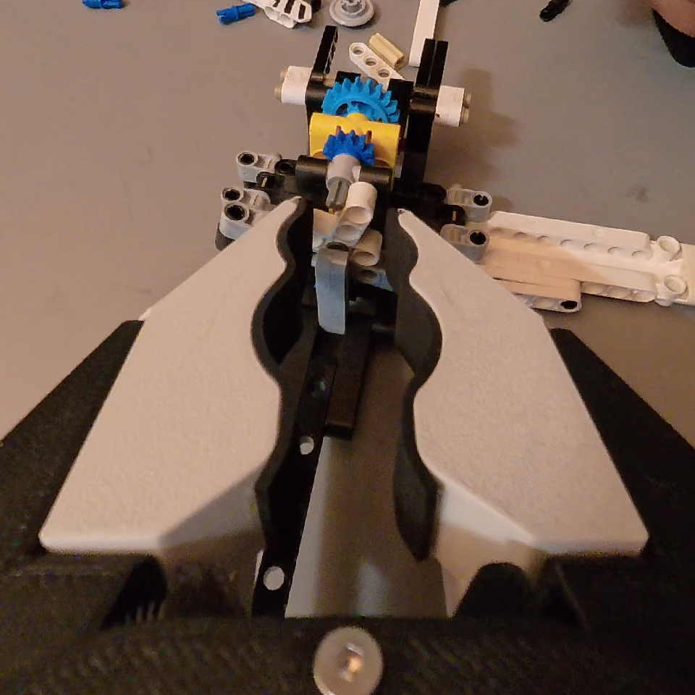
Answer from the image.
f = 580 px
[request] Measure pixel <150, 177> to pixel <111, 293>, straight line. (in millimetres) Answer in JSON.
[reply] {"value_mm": 47}
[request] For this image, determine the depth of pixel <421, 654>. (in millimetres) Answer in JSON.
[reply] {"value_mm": 55}
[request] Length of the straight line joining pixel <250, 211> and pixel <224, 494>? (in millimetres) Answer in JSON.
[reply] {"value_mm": 107}
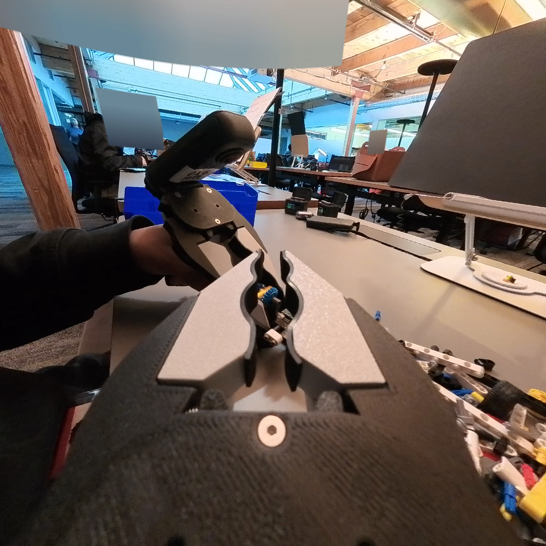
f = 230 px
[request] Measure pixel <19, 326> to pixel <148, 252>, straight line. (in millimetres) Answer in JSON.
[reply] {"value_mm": 165}
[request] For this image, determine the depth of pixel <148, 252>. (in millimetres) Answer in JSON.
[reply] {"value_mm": 243}
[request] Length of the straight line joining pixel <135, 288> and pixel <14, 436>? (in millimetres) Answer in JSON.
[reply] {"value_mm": 152}
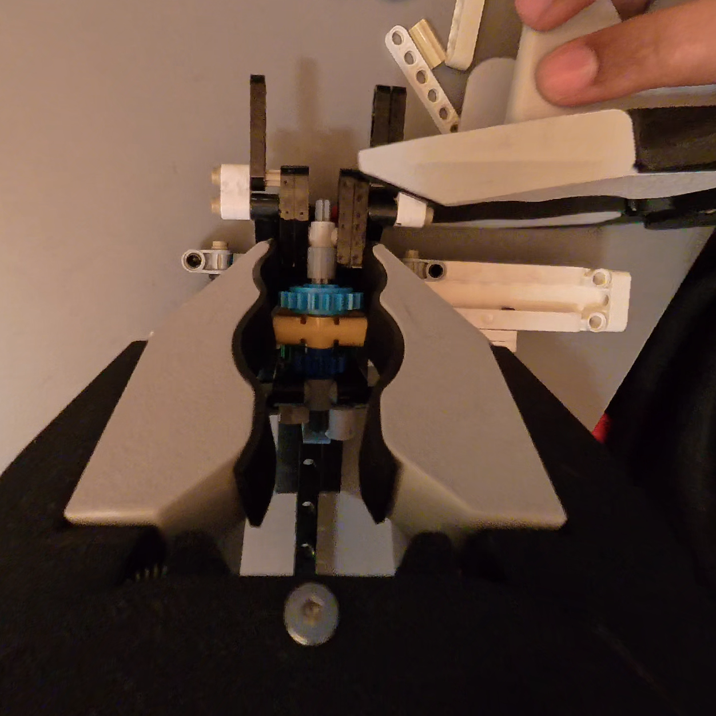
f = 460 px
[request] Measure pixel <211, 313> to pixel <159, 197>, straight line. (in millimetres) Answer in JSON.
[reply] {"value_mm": 71}
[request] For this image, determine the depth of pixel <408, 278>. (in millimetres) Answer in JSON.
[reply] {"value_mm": 119}
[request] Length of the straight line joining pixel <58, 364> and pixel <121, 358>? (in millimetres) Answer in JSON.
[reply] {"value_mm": 82}
